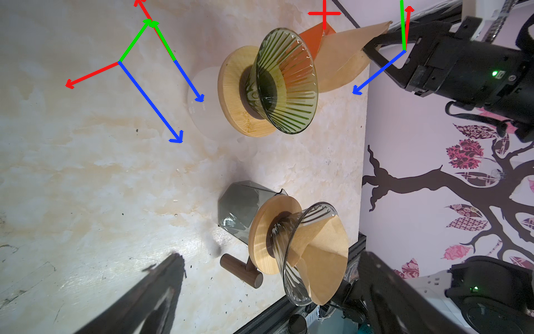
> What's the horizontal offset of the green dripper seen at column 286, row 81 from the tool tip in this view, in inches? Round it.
Right by 1 inch
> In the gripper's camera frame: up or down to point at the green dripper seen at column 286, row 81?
Up
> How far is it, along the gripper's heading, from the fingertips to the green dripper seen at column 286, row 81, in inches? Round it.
7 inches
